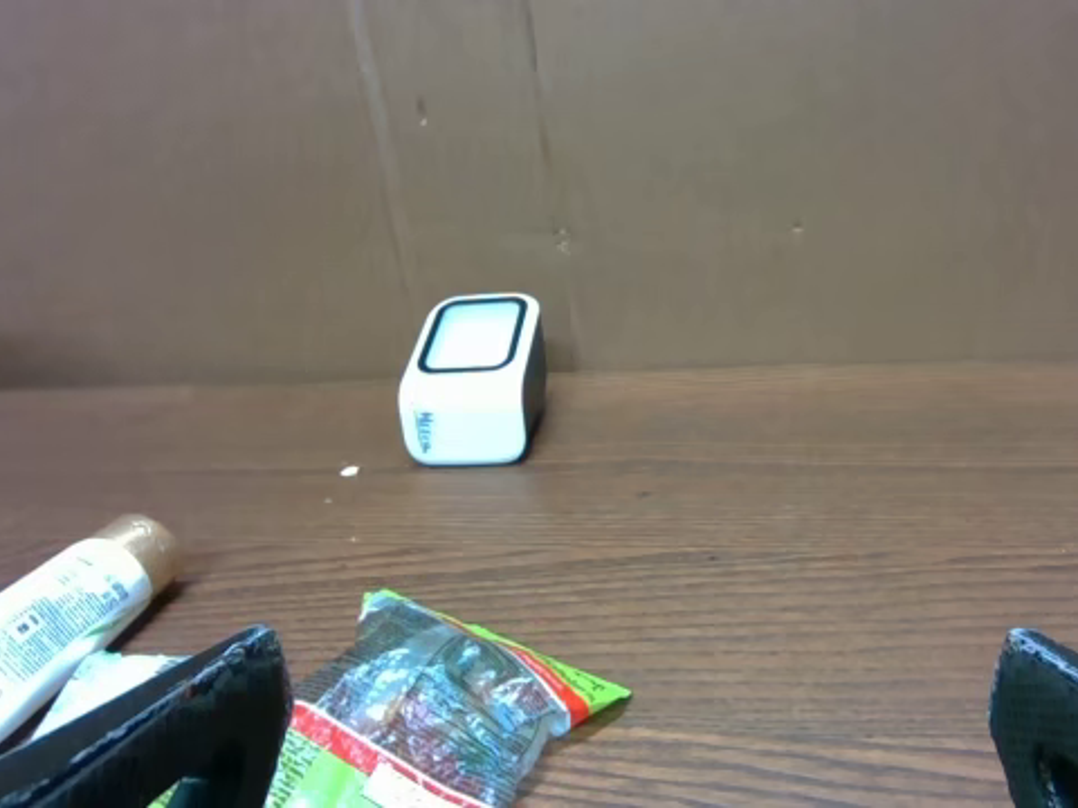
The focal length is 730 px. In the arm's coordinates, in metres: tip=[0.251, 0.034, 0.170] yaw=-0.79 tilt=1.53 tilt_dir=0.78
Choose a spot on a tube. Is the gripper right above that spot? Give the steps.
Tube: at (1, 660)
Where the gripper would land: below the picture
Gap right in the picture ≈ -0.305 m
Gap up in the picture ≈ 0.170 m
Picture right, in the arm's axes = (cos(yaw), sin(yaw)) = (cos(-0.79), sin(-0.79)) = (0.704, -0.710)
Picture up, in the arm's axes = (-sin(yaw), cos(yaw)) = (0.710, 0.704)
Move = gap right × picture right + gap up × picture up = -0.305 × (0.704, -0.710) + 0.170 × (0.710, 0.704) = (-0.094, 0.336) m
New position = tip + move = (0.251, 0.034) + (-0.094, 0.336) = (0.157, 0.370) m
Distance to move = √((-0.094)² + 0.336²) = 0.349 m
Lined up (within 0.02 m)? 0.349 ≥ 0.02, so no
